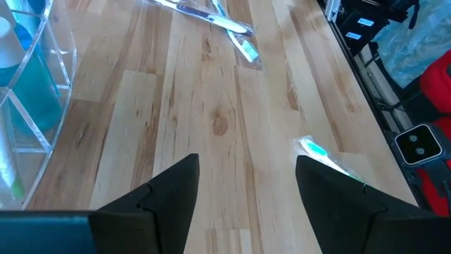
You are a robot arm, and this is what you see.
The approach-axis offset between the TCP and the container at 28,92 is 6.1 cm.
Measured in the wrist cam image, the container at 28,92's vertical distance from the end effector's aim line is 2.6 cm up.
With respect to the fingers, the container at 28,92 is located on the left.
